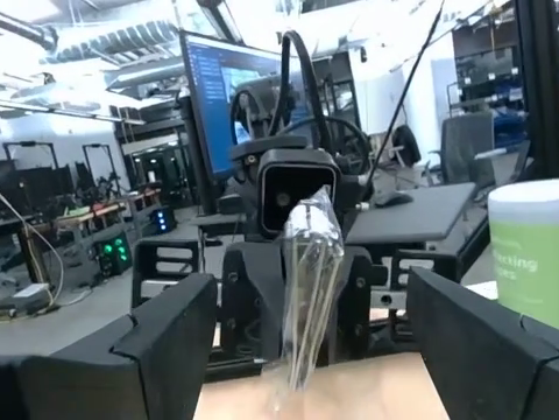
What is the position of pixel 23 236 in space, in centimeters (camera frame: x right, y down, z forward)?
(-278.8, 28.7, 404.5)

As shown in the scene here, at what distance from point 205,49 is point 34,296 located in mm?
3811

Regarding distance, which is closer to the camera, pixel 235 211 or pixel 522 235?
pixel 522 235

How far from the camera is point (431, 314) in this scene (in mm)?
91

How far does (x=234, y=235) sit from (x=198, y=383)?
108.8 centimetres

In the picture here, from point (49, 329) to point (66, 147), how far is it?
9.729 feet

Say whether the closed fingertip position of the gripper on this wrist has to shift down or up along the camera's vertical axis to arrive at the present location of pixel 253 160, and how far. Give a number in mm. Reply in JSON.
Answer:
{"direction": "up", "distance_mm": 57}

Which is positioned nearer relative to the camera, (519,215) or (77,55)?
(519,215)

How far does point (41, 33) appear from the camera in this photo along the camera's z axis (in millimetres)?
4077

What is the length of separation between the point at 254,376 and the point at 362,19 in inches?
216.65

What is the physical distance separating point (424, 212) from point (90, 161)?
5.478 m

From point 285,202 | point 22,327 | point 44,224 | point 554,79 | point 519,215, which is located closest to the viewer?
point 285,202

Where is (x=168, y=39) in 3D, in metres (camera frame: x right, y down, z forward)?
(-1.296, -1.987, 4.376)

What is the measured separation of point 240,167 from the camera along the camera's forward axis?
0.969 ft

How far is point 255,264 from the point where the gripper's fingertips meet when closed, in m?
0.079

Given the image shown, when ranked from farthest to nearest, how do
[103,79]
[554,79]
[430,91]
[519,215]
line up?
[103,79] → [430,91] → [554,79] → [519,215]

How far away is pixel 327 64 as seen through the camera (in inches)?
207.85

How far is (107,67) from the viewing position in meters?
5.367

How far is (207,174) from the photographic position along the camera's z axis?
1143mm

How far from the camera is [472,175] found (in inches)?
127.14

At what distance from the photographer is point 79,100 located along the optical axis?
5.350 meters

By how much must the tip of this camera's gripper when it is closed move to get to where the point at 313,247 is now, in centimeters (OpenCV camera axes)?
(0.2, -0.8, 1.3)

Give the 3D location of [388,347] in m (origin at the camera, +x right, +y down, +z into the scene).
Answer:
(0.154, 0.193, 0.531)

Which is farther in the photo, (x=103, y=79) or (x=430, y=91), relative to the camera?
(x=103, y=79)

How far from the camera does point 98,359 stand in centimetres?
5.7

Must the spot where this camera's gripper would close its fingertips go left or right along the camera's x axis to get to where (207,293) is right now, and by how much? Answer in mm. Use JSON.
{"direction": "left", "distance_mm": 26}

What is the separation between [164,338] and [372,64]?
5731 millimetres
